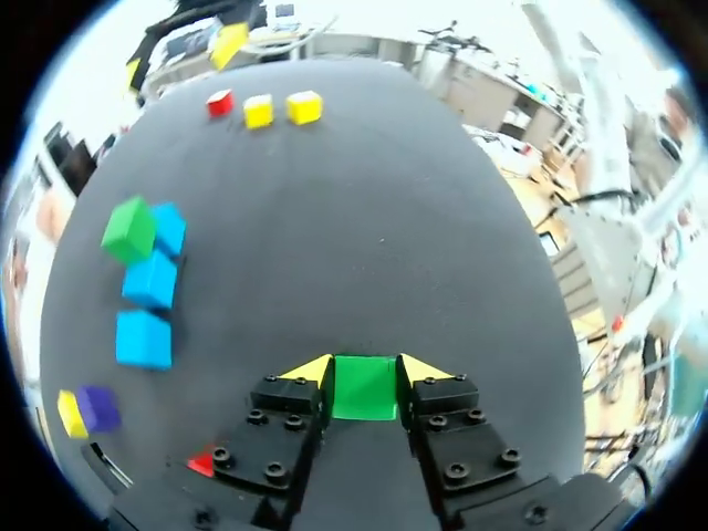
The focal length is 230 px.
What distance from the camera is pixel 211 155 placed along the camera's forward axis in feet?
0.626

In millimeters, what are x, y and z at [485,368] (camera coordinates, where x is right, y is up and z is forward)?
(82, -67, 133)

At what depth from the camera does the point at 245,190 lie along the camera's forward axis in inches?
6.76

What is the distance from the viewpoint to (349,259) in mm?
156

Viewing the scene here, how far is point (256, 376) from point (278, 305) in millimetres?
45

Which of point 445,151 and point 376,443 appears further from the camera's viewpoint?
point 445,151

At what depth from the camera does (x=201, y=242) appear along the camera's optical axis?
5.69 inches

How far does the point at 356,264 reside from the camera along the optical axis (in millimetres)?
154

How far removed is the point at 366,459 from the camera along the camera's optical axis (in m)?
0.100

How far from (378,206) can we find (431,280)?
7.2 centimetres

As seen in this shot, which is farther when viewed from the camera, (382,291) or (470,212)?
(470,212)

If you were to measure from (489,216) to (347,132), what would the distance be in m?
0.177

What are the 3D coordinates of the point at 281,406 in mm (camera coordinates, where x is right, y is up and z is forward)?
(-28, -46, 65)

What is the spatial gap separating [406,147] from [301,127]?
0.403 ft

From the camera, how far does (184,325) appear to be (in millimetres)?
116

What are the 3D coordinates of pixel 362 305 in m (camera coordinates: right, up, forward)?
(-0.002, -0.022, 0.142)

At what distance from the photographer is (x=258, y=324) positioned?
0.416 ft

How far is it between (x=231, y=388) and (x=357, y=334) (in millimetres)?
84

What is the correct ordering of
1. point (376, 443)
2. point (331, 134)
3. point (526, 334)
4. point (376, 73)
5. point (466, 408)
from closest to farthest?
1. point (466, 408)
2. point (376, 443)
3. point (526, 334)
4. point (331, 134)
5. point (376, 73)

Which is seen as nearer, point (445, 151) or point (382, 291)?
point (382, 291)

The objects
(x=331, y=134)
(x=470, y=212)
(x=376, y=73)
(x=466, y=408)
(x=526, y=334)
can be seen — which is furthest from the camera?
(x=376, y=73)

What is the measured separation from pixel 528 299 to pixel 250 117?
34.8 cm

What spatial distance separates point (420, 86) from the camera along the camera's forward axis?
36.2cm
